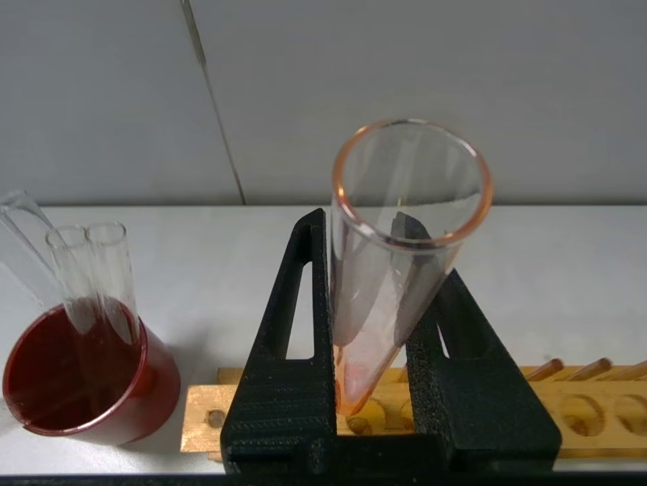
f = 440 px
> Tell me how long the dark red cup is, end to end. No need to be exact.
I'd guess 4 inches.
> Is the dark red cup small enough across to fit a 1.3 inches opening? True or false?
False
